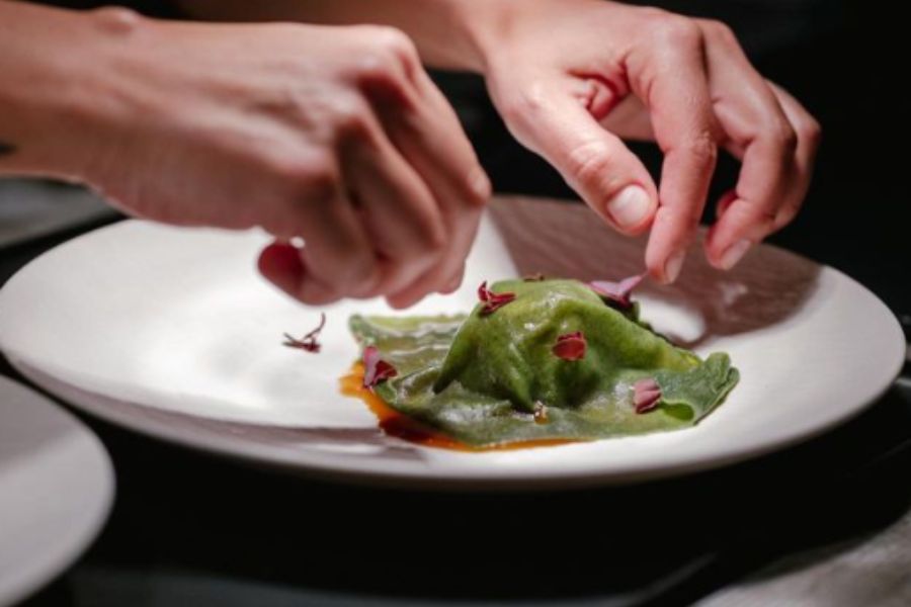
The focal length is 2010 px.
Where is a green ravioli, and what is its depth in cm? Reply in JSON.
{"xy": [529, 374], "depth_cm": 59.9}
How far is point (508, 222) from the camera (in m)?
0.732
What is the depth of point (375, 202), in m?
0.500
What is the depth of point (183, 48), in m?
0.505
